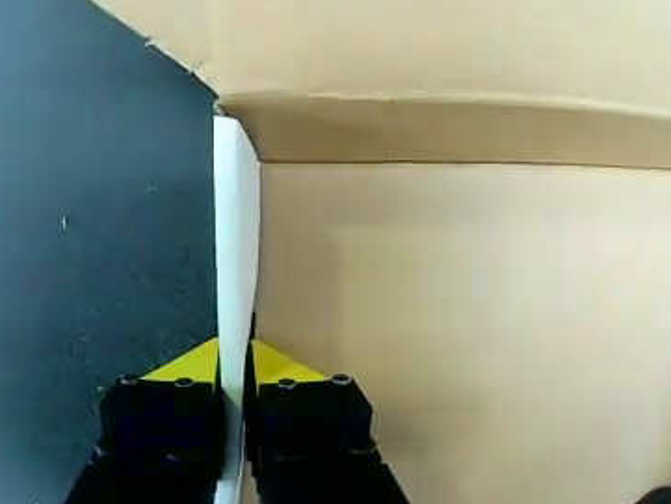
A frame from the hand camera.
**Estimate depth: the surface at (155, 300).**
0.115 m

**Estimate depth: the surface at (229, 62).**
0.067 m

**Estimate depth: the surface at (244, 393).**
0.094 m

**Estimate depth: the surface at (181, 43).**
0.064 m

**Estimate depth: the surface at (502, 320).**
0.101 m

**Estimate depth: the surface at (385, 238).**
0.106 m

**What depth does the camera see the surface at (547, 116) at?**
0.074 m

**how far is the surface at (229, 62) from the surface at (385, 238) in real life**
0.061 m

